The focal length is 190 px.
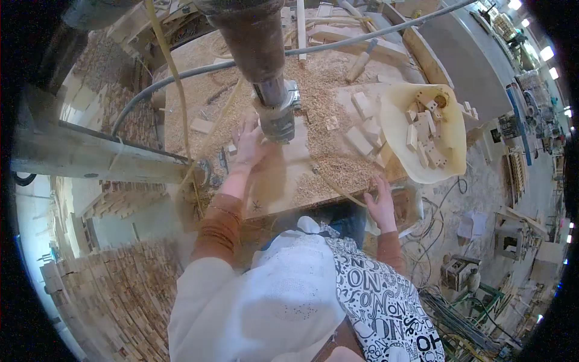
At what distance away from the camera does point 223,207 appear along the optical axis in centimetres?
39.9

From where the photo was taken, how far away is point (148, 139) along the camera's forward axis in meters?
1.262

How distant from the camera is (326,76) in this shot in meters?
0.600

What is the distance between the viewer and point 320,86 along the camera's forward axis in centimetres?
56.8

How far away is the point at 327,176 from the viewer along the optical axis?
0.544 m

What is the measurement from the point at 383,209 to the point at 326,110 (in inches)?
13.54

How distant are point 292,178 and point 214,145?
271mm

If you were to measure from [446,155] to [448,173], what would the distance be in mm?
71

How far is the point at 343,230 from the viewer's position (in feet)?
2.367

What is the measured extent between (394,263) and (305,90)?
1594 millimetres

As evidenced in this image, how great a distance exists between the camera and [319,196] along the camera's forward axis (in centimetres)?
54.7

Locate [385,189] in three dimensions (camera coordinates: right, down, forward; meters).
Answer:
(0.253, 0.038, 0.475)

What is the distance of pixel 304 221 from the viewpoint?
53.2 centimetres

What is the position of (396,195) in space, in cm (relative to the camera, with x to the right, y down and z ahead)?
(62.5, 11.8, 101.6)

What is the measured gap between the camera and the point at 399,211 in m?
1.057

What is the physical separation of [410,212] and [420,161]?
568mm

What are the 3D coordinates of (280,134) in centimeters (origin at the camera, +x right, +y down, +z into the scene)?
(-2.7, -7.9, 34.0)

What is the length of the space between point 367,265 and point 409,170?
0.375 m
